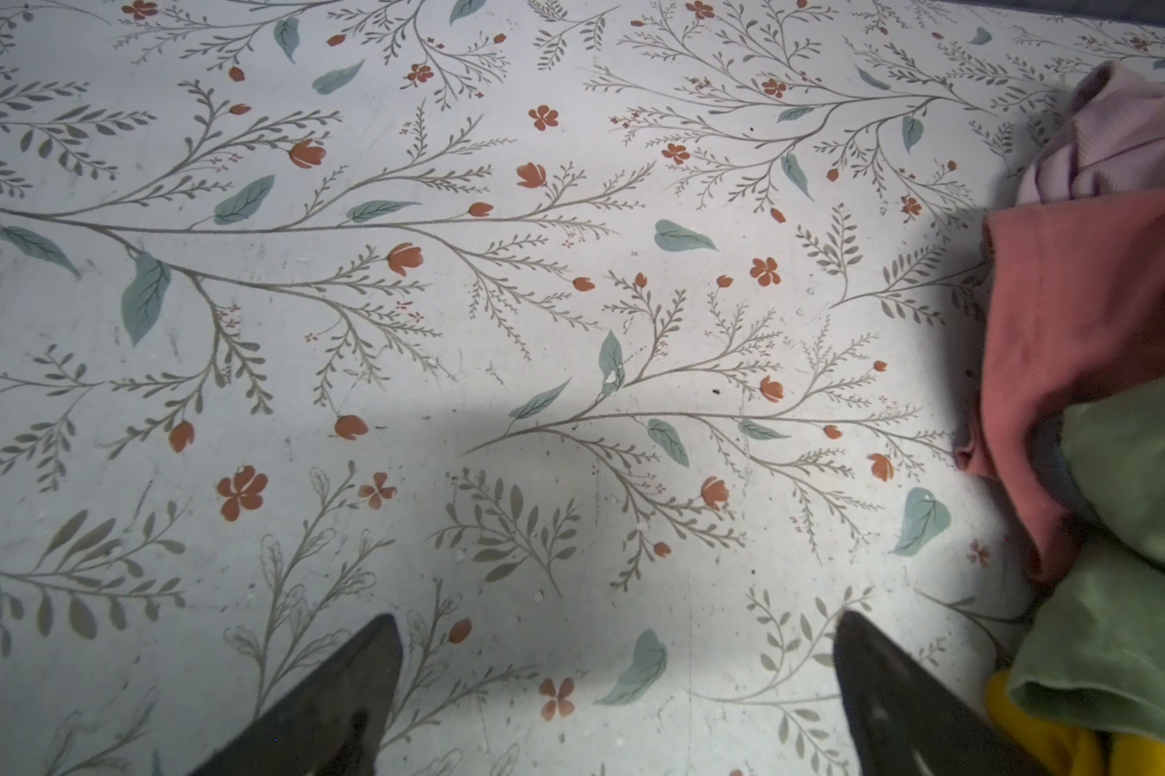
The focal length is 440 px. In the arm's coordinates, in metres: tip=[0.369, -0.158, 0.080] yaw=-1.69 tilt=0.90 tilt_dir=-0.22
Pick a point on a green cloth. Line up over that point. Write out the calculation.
Green cloth: pixel (1128, 657)
Going straight down, the gripper lands at: (589, 626)
Offset right in the image ≈ 0.148 m
Offset up in the image ≈ -0.008 m
Image right, in the arm's axes = (cos(yaw), sin(yaw)) = (cos(-1.69), sin(-1.69)) = (-0.119, -0.993)
Image up, in the arm's axes = (-sin(yaw), cos(yaw)) = (0.993, -0.119)
Move = offset right × image right + offset up × image up = 0.148 × (-0.119, -0.993) + (-0.008) × (0.993, -0.119) = (-0.026, -0.146) m
New position = tip + move = (0.369, -0.158) + (-0.026, -0.146) = (0.343, -0.304) m
Distance to move = √((-0.026)² + (-0.146)²) = 0.148 m
Lined up before moving (within 0.02 m)? 0.148 ≥ 0.02, so no
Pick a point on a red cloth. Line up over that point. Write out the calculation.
Red cloth: pixel (1115, 290)
Going straight down, the gripper lands at: (589, 626)
Offset right in the image ≈ 0.198 m
Offset up in the image ≈ 0.107 m
Image right, in the arm's axes = (cos(yaw), sin(yaw)) = (cos(-1.69), sin(-1.69)) = (-0.119, -0.993)
Image up, in the arm's axes = (-sin(yaw), cos(yaw)) = (0.993, -0.119)
Move = offset right × image right + offset up × image up = 0.198 × (-0.119, -0.993) + 0.107 × (0.993, -0.119) = (0.083, -0.209) m
New position = tip + move = (0.369, -0.158) + (0.083, -0.209) = (0.452, -0.367) m
Distance to move = √(0.083² + (-0.209)²) = 0.225 m
Lined up before moving (within 0.02 m)? 0.225 ≥ 0.02, so no
